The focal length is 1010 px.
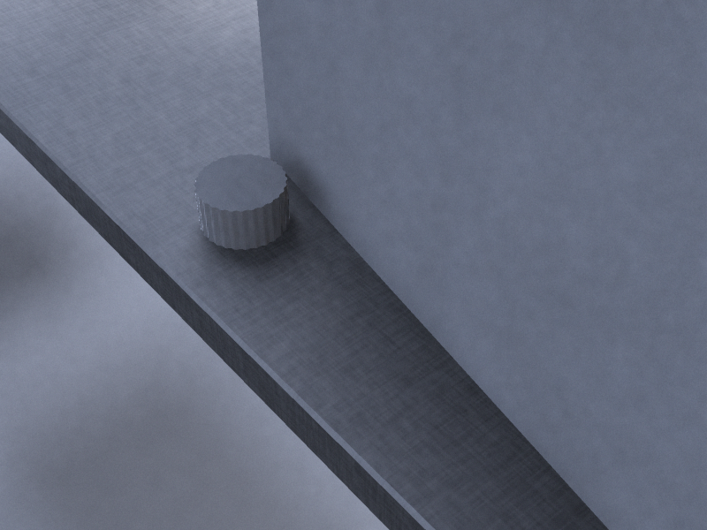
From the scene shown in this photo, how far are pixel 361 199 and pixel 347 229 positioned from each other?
0.104 feet

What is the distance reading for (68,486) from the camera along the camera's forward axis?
1.209m

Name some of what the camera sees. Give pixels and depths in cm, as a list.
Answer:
- cap (242, 201): 49.9 cm

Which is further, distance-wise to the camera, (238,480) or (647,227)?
(238,480)

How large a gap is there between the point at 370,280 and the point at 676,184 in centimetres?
22.6

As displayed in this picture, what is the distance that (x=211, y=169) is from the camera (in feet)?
1.701

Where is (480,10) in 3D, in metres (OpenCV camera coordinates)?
(0.042, -0.085, 0.337)

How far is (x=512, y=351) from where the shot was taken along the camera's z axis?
1.328ft

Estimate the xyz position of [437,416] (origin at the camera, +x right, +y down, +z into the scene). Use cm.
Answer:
(3.6, 6.5, 43.1)

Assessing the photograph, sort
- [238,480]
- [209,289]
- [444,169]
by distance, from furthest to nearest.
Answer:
[238,480] > [209,289] > [444,169]

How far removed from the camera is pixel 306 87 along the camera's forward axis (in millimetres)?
488

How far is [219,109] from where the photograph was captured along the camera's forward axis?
0.602 meters

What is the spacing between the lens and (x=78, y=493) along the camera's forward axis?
1202 mm

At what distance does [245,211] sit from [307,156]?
4.9cm

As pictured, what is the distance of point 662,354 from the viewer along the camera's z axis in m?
0.319

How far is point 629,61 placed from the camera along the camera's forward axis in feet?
0.928

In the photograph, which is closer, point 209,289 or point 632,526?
point 632,526

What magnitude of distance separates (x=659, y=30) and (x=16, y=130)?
1.441ft
